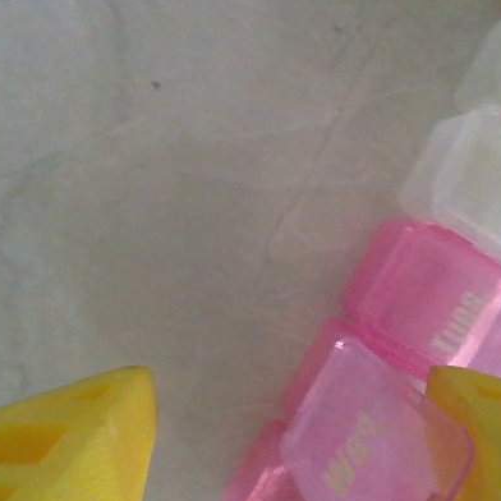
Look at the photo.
What lateral offset do the fingertips have to make up to be aligned with the pink lid located at (369, 445)? Answer: Right 1.6 centimetres.
According to the camera on the gripper, do we move up or down to point at the pink lid located at (369, 445)? Answer: Down.
